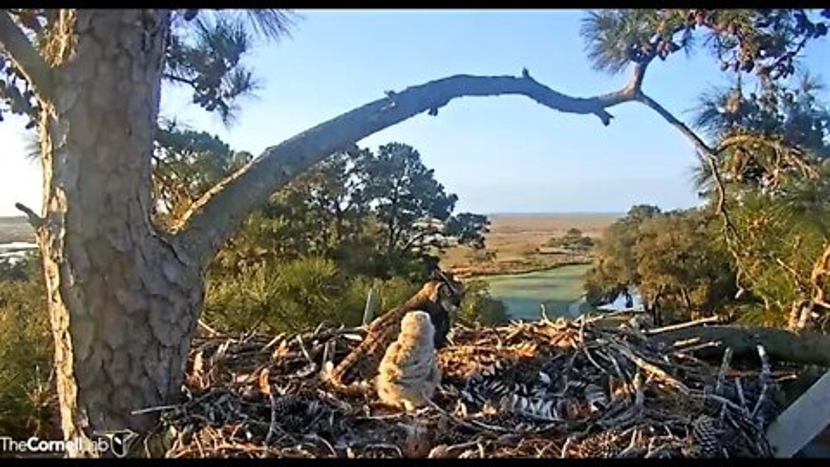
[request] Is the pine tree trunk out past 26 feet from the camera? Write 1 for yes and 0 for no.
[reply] 0
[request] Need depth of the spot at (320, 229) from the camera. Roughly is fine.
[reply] 17 feet
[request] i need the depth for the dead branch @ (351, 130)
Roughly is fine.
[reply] 12 feet
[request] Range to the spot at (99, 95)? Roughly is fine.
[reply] 11 feet
